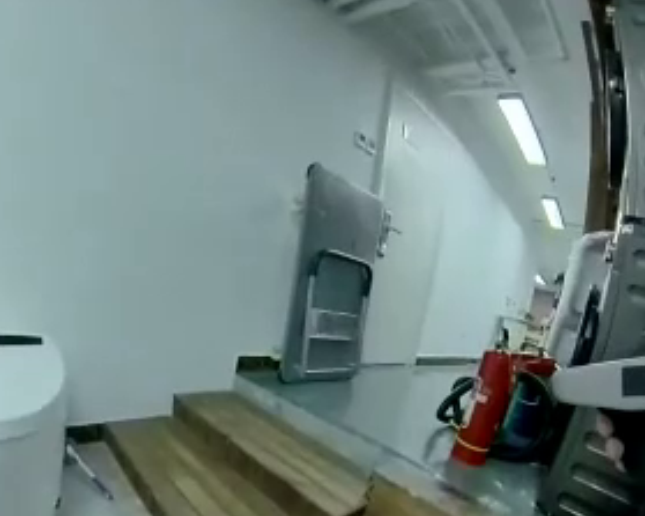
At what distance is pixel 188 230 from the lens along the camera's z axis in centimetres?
152.0

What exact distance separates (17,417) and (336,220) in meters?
1.713

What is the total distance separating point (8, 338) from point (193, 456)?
0.794 metres

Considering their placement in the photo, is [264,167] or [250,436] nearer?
[250,436]

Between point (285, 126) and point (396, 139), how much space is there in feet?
3.583

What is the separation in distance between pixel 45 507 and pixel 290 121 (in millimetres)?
2036

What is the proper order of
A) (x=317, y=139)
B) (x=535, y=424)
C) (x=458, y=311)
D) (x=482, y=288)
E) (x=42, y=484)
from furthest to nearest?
(x=482, y=288), (x=458, y=311), (x=317, y=139), (x=535, y=424), (x=42, y=484)

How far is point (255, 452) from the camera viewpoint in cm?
106.9

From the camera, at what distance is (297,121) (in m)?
2.008

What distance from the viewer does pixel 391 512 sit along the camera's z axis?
0.863 meters

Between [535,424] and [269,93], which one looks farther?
[269,93]

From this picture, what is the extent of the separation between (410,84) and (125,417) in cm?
303.7

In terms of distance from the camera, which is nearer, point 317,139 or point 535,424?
point 535,424

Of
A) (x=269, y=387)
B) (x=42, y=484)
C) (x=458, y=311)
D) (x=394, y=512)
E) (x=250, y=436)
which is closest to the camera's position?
(x=42, y=484)

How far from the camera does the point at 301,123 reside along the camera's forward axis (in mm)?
2031

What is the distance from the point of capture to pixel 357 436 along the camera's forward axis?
1.203 meters

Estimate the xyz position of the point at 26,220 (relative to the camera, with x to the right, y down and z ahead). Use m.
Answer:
(-1.024, -0.209, 1.016)

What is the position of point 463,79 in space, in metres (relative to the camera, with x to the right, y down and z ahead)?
(1.164, -1.478, 2.944)

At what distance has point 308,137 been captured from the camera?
2.075 metres

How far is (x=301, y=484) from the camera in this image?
0.926 meters

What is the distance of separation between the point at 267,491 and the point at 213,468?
237mm

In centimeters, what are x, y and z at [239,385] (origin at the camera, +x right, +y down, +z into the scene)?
(-41.6, 64.4, 168.4)

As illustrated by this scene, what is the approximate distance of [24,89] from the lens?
3.303 feet
